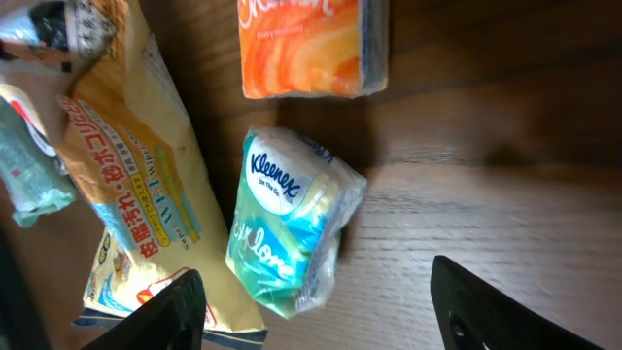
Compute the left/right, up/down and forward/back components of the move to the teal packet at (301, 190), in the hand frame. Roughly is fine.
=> left by 0 inches, up by 1 inch, forward by 1 inch
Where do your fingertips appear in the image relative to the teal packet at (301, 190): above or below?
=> below
